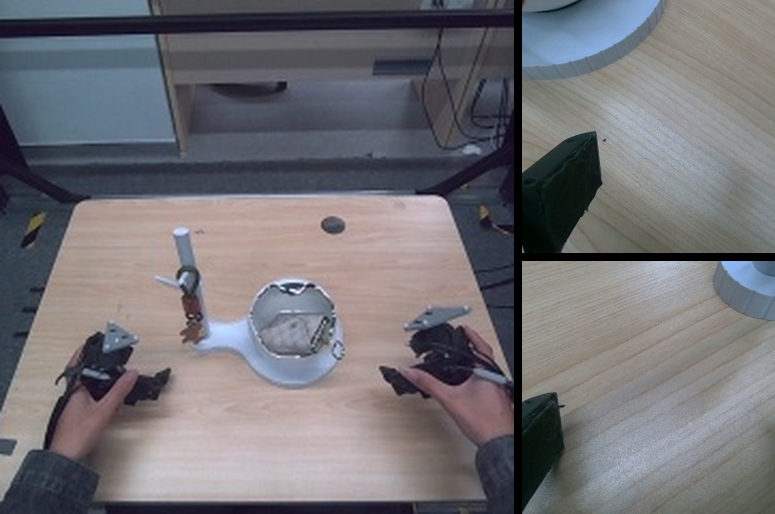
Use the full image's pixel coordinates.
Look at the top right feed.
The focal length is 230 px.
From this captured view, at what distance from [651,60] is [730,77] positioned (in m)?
0.057

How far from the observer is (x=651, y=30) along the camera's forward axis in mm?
171

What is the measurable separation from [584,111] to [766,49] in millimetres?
137

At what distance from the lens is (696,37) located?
16.8 centimetres

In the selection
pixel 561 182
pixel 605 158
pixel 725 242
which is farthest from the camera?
pixel 605 158

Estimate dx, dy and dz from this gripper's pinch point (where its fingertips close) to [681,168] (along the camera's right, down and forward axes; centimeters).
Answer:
(-0.5, 1.9, 2.9)

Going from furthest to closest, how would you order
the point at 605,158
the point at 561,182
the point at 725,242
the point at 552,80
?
the point at 552,80 > the point at 605,158 > the point at 725,242 > the point at 561,182

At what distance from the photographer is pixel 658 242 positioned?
0.418 feet

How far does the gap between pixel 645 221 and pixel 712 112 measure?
7.9 cm

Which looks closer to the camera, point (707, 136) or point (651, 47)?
point (707, 136)

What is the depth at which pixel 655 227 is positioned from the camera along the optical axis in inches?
5.12

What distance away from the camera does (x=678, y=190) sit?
13.5 centimetres

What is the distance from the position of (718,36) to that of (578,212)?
0.151 metres

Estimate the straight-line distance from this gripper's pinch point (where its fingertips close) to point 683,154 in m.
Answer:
0.034

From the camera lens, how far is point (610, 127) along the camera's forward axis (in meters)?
0.151

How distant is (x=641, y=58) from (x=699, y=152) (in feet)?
0.256

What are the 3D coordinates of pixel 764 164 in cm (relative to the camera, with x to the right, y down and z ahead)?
(7.3, 2.4, 13.5)

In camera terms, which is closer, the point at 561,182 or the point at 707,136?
the point at 561,182

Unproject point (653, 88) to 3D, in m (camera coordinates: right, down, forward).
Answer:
(0.004, -0.026, 0.157)

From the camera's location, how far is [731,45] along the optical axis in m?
0.163

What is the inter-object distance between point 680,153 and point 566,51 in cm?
9.8

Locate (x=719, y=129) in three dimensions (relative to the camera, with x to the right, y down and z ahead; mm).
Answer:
(46, 2, 144)

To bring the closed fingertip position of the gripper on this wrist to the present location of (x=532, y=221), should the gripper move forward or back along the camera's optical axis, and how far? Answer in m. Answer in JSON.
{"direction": "back", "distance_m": 0.046}

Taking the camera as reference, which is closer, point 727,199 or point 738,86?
point 727,199

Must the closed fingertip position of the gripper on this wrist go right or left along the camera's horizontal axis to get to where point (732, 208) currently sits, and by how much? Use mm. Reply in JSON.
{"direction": "right", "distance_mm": 24}

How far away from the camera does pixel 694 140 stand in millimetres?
144

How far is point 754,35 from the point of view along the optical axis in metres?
0.165
